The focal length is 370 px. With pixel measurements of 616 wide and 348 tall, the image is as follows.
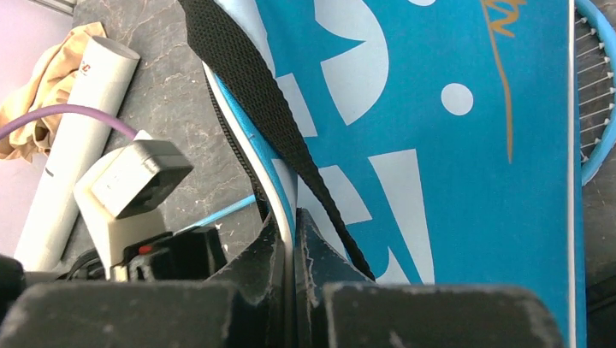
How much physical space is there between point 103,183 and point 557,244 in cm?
24.2

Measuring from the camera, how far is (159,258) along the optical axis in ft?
0.629

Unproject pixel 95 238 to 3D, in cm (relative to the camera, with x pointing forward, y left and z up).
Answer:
(19.7, 11.6, -3.5)

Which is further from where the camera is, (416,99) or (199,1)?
(416,99)

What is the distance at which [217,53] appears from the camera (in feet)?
0.390

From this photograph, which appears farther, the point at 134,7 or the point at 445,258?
the point at 134,7

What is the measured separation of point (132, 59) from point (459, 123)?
1.506 feet

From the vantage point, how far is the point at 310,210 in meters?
0.135

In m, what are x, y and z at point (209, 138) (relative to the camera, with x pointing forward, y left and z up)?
(0.412, 0.111, 0.040)

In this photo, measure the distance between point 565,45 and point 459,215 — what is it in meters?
0.111

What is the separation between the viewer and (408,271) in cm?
18.6

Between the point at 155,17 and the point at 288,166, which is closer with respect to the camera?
the point at 288,166

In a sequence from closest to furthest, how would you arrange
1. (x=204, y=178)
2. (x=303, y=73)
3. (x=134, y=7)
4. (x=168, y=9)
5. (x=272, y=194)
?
(x=272, y=194), (x=303, y=73), (x=204, y=178), (x=168, y=9), (x=134, y=7)

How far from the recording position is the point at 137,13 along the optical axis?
0.543 metres

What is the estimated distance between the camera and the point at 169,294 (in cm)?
3.3

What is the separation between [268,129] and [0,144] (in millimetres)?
753

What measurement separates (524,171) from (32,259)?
0.684m

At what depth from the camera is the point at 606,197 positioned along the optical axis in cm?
20.5

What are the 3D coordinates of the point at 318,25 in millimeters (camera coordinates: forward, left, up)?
(188, -5, 76)

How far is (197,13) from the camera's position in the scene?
0.121 meters

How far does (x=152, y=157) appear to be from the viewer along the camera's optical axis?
19.8 cm

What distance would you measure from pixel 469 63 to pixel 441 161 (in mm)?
57

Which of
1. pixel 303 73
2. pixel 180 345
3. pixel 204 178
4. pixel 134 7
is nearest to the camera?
pixel 180 345
